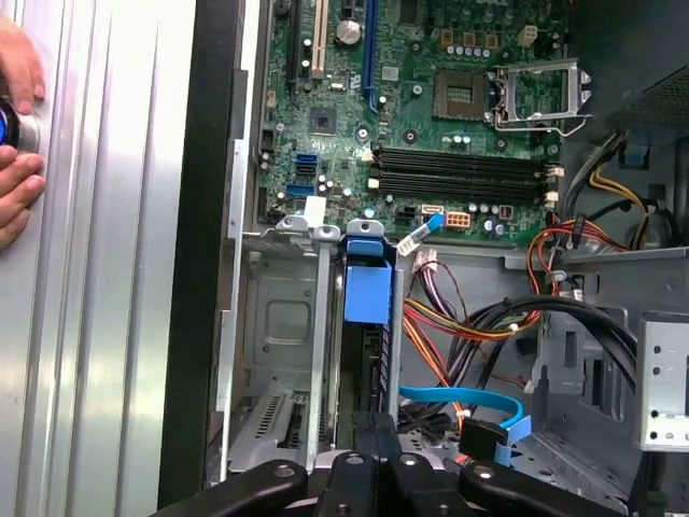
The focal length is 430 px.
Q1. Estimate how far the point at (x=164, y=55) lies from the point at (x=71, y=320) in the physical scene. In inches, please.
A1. ~9.3 inches

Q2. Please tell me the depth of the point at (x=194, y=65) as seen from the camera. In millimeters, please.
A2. ~184 millimeters

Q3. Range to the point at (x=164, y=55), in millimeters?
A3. ~359 millimeters

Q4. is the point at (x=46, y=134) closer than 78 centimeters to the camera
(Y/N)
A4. Y

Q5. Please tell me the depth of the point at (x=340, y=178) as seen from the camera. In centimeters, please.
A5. ~34.1 centimeters

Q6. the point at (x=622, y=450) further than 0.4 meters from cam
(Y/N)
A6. N

